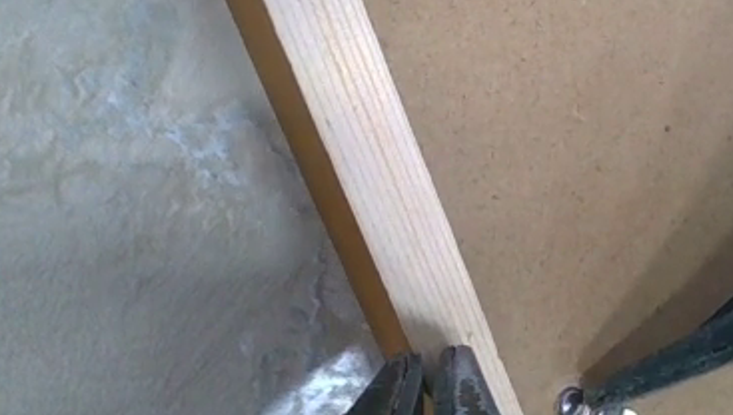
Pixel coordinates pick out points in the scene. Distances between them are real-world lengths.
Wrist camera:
What distance is there between point (320, 146) and point (624, 222)? Roughly 0.065 m in a straight line.
camera distance: point (320, 146) less than point (618, 132)? (yes/no) Yes.
Less than 0.3 m from the camera: is that where point (624, 222) is? (yes/no) Yes.
Need depth of point (258, 224) from the camera. Roughly 0.154 m from the viewpoint.
Can you tell me which is farther away, point (34, 146) or point (352, 310)? Point (352, 310) is deeper.
Could you check if point (302, 218) is closer to the camera than 0.3 m? (yes/no) Yes.
